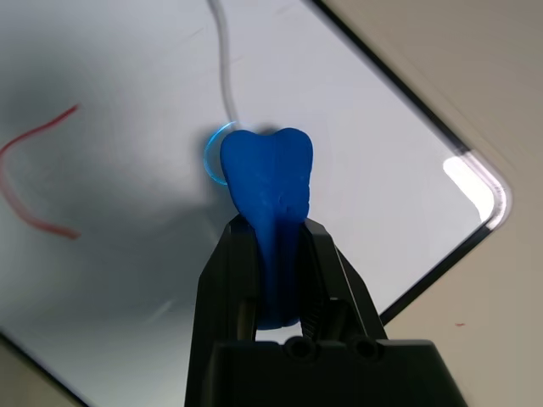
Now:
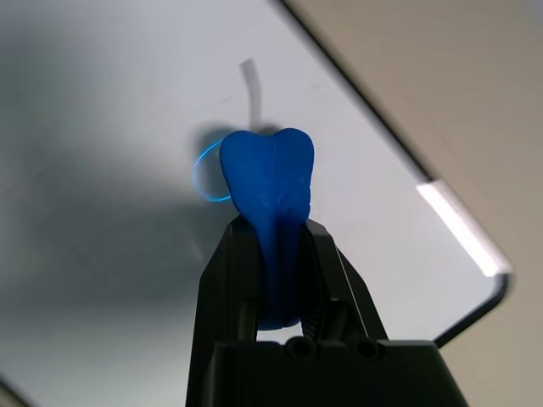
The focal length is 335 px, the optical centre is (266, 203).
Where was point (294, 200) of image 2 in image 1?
moved
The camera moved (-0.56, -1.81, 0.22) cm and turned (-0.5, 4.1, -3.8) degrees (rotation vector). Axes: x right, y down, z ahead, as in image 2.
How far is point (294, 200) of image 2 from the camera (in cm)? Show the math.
Same point in image 1: it moved, so can't triangulate
Estimated depth ≈ 12.1 cm
